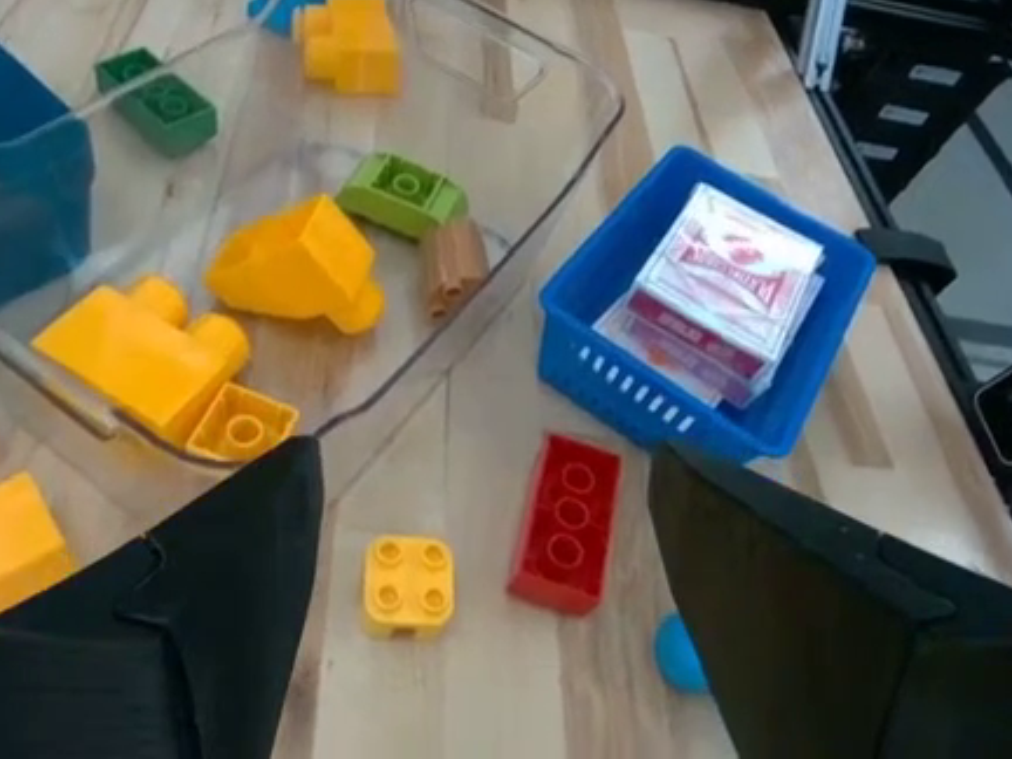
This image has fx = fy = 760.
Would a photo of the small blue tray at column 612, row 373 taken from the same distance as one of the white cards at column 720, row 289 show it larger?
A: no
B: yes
B
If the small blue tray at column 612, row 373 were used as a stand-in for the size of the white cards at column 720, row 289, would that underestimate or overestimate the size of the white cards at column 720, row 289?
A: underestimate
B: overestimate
B
